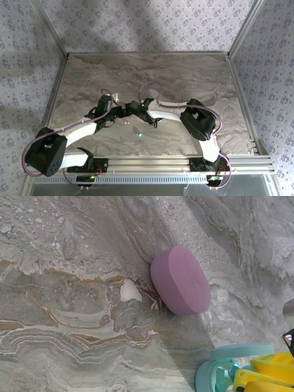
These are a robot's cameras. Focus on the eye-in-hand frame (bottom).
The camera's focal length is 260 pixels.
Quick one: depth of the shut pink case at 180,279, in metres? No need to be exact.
0.20

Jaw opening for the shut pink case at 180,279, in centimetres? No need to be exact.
4

